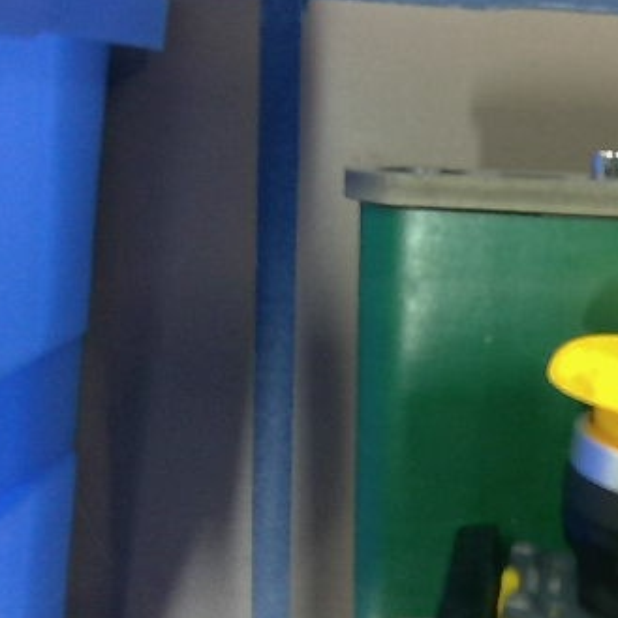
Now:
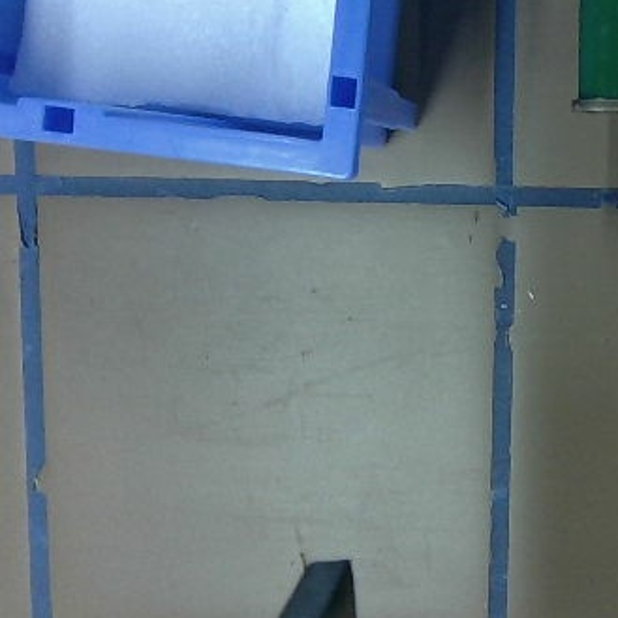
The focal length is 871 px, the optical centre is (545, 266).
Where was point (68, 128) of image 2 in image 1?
out of view
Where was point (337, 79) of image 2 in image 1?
out of view
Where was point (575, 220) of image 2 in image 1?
out of view
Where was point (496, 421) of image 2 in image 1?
out of view
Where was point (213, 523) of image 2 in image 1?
out of view
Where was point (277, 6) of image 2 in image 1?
out of view
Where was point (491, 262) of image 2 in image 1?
out of view
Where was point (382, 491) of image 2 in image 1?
out of view
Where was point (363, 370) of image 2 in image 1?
out of view
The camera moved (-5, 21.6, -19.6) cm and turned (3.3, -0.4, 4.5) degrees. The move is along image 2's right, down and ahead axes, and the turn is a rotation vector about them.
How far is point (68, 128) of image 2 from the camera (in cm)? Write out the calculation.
Match in image 1: out of view, so can't triangulate
Depth ≈ 29.7 cm
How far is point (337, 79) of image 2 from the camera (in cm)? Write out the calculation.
Match in image 1: out of view, so can't triangulate
Depth ≈ 29.8 cm
